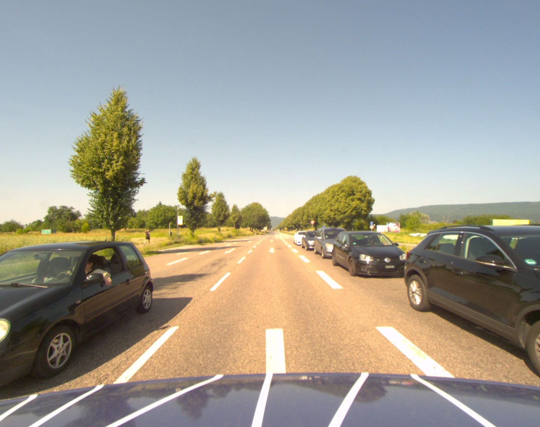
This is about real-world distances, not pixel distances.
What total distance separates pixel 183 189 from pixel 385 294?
34.4m

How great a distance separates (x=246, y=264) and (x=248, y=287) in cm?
517

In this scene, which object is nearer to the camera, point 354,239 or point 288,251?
point 354,239

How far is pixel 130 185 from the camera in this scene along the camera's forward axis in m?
19.2

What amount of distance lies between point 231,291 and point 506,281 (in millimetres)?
5926

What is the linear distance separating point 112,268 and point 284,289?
14.3 feet

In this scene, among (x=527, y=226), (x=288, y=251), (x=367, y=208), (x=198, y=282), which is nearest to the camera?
(x=198, y=282)

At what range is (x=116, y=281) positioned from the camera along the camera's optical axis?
4.76 meters

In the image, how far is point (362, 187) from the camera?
77.2 meters

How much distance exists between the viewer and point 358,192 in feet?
249

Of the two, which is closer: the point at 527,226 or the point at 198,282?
the point at 198,282

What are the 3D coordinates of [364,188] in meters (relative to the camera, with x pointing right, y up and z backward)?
(25.70, 6.57, -76.81)

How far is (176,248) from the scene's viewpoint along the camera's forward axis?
1115 inches

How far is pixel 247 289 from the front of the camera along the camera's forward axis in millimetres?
7815

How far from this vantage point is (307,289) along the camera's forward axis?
25.3ft

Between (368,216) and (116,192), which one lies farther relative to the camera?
(368,216)

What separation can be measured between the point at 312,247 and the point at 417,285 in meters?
14.9

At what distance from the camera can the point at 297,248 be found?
23969 millimetres

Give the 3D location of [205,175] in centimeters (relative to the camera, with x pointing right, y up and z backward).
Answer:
(-873, 509, -3910)

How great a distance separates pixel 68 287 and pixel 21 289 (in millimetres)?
1374

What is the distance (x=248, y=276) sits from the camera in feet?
32.8

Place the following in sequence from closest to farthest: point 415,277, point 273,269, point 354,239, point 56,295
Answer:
point 56,295, point 415,277, point 354,239, point 273,269

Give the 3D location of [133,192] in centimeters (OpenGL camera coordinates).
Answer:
(-962, 147, -2016)
